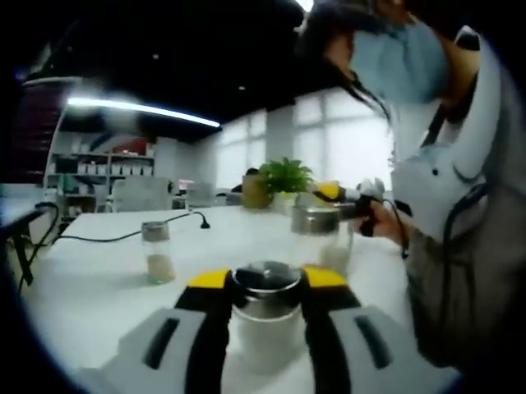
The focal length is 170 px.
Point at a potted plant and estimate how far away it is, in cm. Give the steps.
Location: (288, 178)
Opposite edges: (267, 191), (310, 175)
Apparent size = √((310 − 267)² + (191 − 175)²) = 46 px
Actual size ≈ 31.2 cm
Distance = focal length × actual size ÷ apparent size = 170 × 31.2 ÷ 46 = 115.3 cm
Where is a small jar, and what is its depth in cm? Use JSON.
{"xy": [156, 235], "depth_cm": 19.9}
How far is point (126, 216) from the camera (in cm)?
64.3
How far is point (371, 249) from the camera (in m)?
0.353
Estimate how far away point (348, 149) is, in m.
2.368
